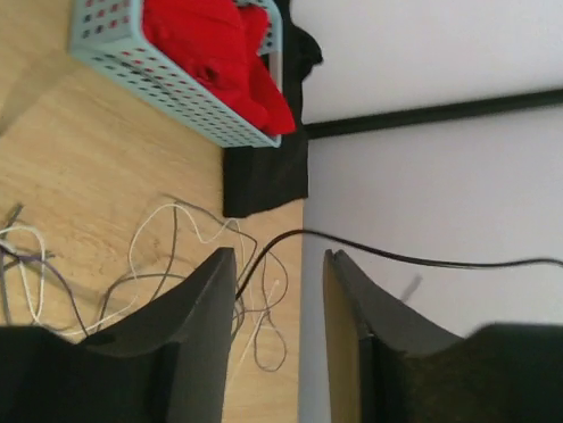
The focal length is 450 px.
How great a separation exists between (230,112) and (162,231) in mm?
149

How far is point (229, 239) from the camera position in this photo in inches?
24.39

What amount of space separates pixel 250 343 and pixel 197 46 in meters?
0.414

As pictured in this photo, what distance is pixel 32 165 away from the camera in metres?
0.339

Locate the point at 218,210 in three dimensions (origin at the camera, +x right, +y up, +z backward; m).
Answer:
(-0.084, 0.001, -0.598)

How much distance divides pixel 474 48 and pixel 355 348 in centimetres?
79.4

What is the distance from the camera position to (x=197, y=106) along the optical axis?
468mm

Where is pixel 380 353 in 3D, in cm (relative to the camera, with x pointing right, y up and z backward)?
(1.4, -2.0, -6.3)

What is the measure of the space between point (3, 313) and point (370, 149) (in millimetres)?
798

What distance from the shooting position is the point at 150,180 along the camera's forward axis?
47.1 centimetres

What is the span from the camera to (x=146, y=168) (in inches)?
18.34

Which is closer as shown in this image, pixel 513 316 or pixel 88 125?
pixel 88 125

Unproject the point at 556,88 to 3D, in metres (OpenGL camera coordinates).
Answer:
(0.526, 0.236, -0.846)

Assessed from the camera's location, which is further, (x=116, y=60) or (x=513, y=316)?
(x=513, y=316)

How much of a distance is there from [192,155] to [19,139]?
0.235 meters

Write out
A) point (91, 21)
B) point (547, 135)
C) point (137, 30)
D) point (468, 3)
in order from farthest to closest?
1. point (547, 135)
2. point (468, 3)
3. point (91, 21)
4. point (137, 30)

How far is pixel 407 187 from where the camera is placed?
36.23 inches

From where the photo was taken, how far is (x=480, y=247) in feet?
2.745

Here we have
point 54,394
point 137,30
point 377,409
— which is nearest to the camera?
point 54,394

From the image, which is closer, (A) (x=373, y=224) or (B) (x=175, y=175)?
(B) (x=175, y=175)

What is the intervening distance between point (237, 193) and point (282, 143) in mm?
151

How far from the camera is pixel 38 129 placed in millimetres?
346

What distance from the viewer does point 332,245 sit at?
0.947 meters
